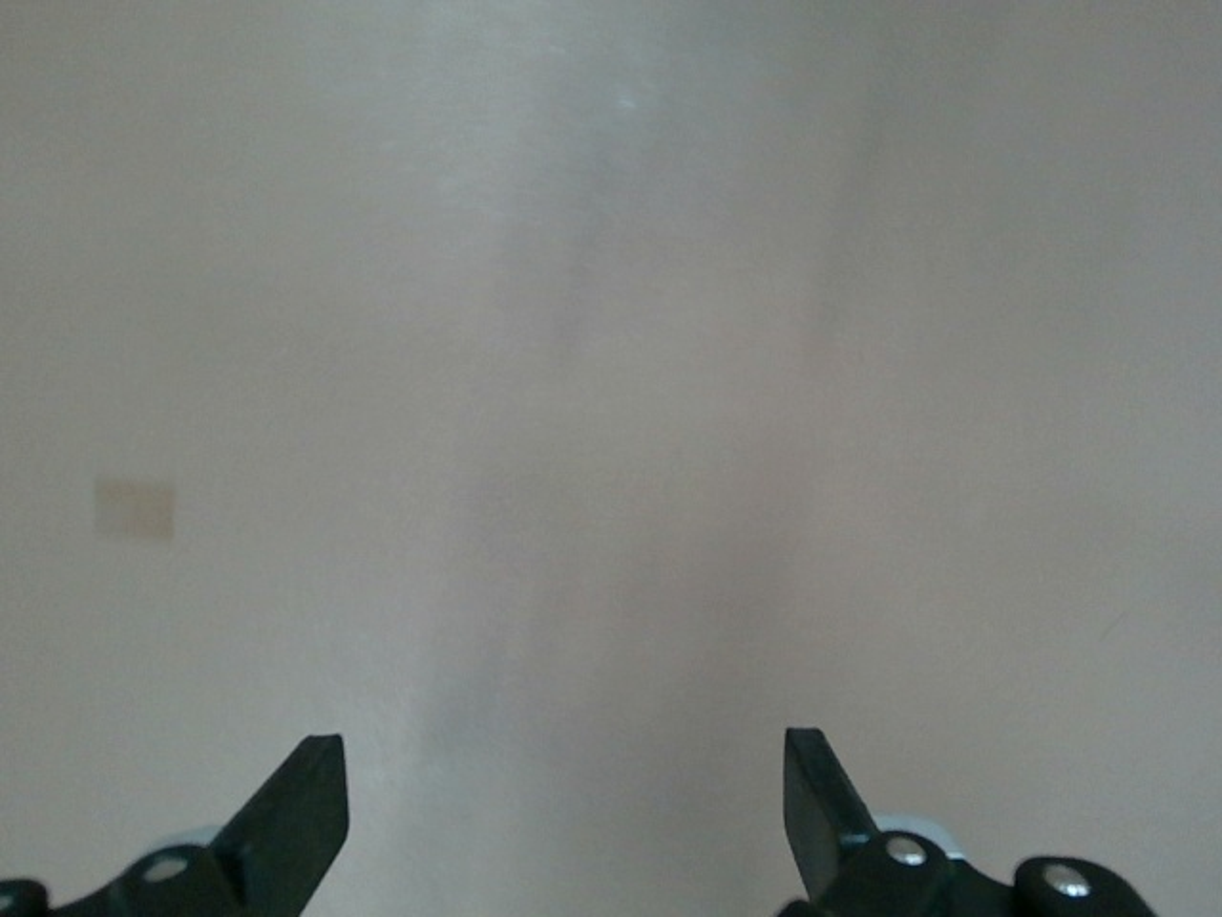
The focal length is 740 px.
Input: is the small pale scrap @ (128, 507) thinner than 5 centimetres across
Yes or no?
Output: Yes
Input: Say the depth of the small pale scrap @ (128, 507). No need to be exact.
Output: 28 centimetres
